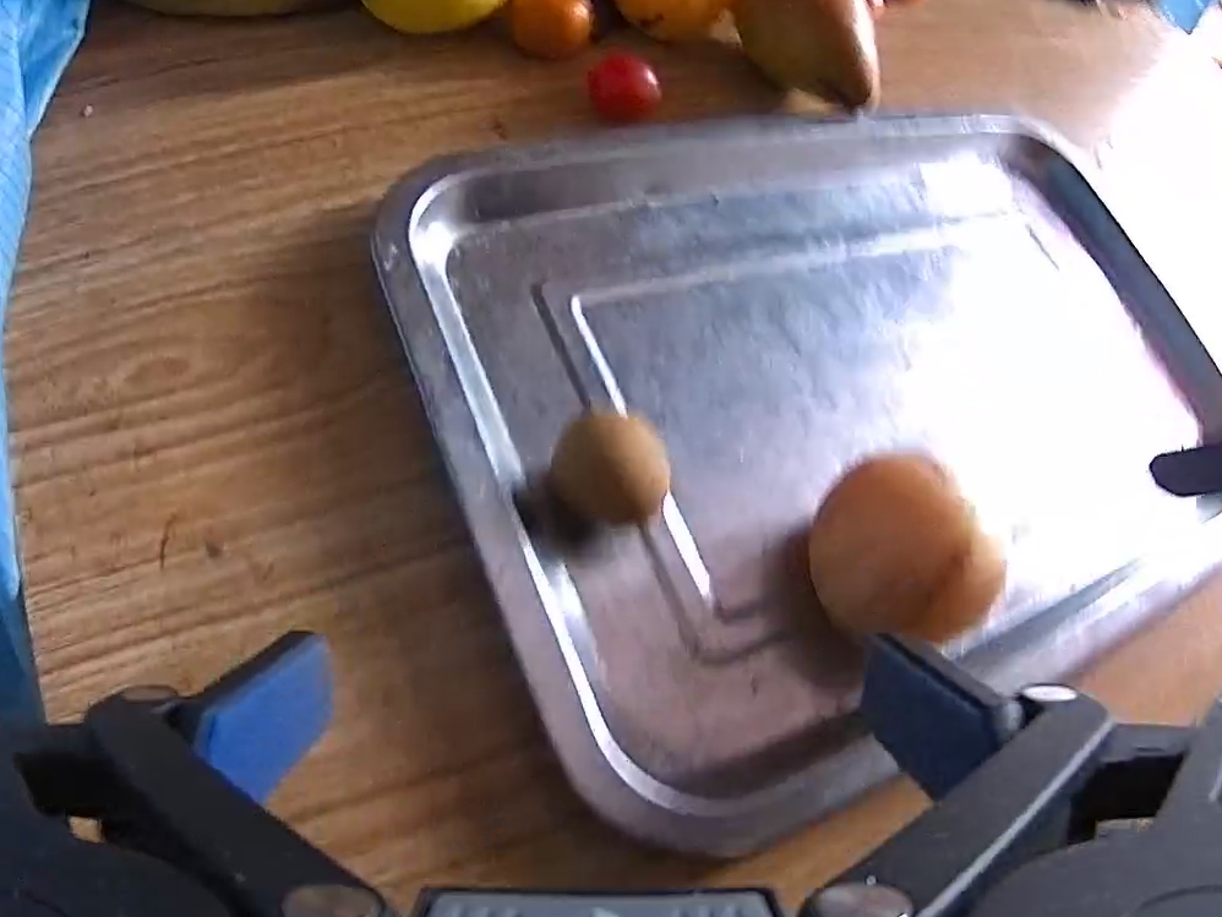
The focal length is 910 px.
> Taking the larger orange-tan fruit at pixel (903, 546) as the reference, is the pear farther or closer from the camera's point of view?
farther
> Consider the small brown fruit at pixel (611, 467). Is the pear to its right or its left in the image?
right
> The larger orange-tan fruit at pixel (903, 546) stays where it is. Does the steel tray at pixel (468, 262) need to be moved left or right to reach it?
right
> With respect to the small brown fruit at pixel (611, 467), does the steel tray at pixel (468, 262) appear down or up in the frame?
up
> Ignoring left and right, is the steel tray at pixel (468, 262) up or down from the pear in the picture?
down
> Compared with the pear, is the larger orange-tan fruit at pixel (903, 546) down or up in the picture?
down
